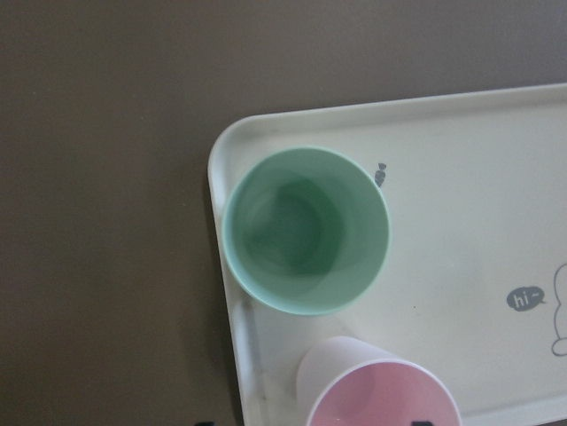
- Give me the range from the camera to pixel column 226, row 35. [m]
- 0.268 m
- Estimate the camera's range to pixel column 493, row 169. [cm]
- 28.6 cm
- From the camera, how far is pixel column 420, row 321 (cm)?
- 27.7 cm
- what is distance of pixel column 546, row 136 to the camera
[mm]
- 291 mm
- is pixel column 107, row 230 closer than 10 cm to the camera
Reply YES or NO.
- NO
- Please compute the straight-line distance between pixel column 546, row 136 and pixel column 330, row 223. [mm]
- 172 mm
